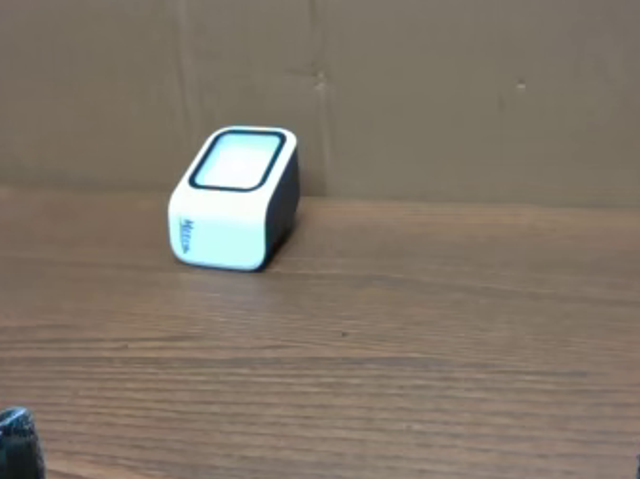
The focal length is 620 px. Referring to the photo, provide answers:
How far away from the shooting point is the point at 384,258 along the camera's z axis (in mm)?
531

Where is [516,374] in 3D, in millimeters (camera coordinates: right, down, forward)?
(123, 85, 387)

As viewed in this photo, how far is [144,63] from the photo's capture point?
0.654m

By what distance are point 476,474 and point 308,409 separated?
0.103 m

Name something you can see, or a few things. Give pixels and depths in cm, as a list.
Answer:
- brown cardboard wall (497, 31): 54.8 cm
- scanner (235, 195): 51.7 cm

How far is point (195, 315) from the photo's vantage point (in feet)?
1.546

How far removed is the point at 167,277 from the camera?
529 mm

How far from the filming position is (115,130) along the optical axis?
2.288 feet

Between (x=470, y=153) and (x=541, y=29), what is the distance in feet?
0.427

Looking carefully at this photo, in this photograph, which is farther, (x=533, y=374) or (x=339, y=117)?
(x=339, y=117)

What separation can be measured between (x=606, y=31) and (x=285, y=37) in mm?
294

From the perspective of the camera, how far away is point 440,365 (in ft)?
1.313

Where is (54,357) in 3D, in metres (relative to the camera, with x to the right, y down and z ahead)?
(-0.183, 0.082, 0.437)

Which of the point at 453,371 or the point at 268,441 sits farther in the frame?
the point at 453,371

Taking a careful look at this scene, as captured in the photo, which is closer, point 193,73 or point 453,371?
point 453,371

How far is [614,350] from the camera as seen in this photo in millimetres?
401

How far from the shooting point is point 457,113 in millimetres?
588

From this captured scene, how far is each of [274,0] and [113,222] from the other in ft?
0.901
